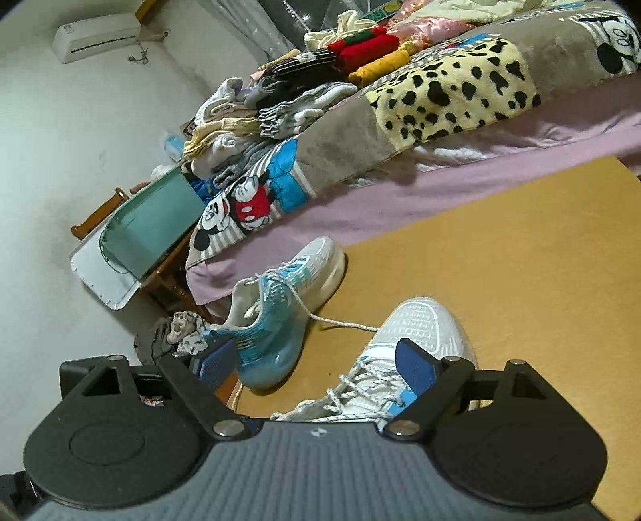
Q: Work out how far the green bin seen at (156,229) is from the camera's viewpoint.
A: 119.7 centimeters
Q: Work out how far the point at (264,247) is from the camera's viewpoint.
A: 68.6 centimeters
Q: Work out how far the point at (289,244) is from the camera's viewpoint.
A: 65.9 centimeters
Q: Work out how far the point at (321,395) is from the camera's viewpoint.
A: 32.5 centimeters
Q: Work out how far the white shoe seen at (420,327) is from the camera's viewpoint.
A: 24.1 centimeters
Q: Work out how far the point at (210,218) is from the camera's viewpoint.
A: 71.0 centimeters
